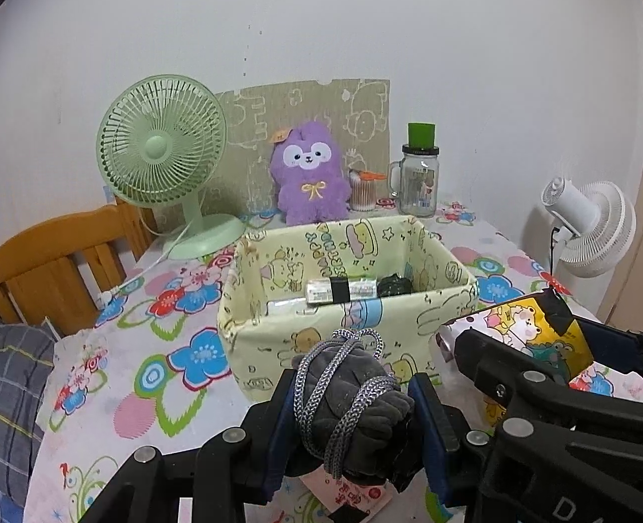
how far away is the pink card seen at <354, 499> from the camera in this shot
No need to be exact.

16 cm

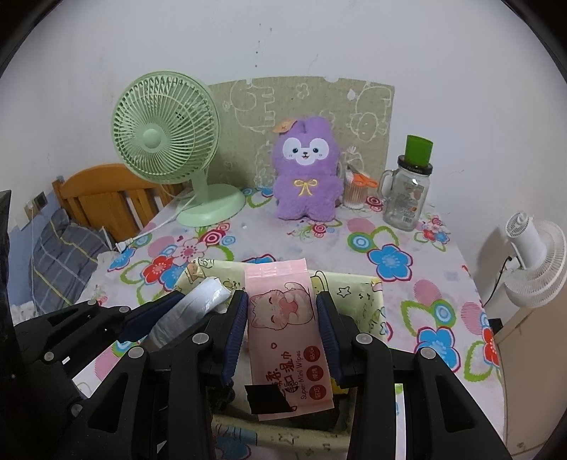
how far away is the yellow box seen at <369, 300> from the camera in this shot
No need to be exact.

19 cm

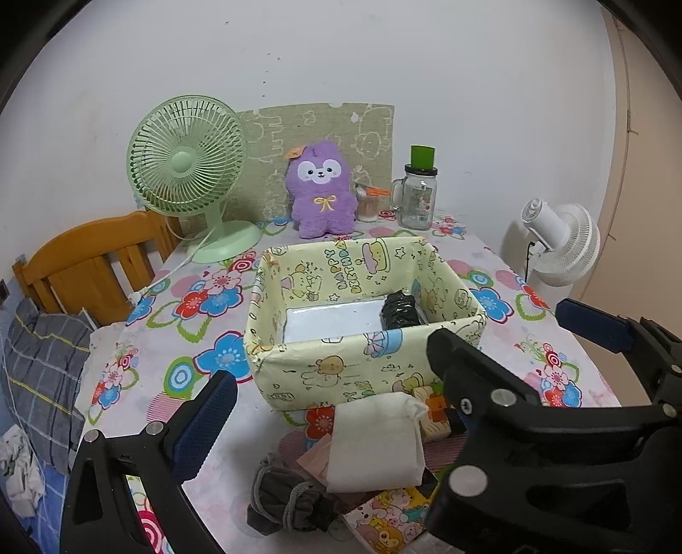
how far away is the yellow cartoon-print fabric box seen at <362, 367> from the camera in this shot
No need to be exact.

19 cm

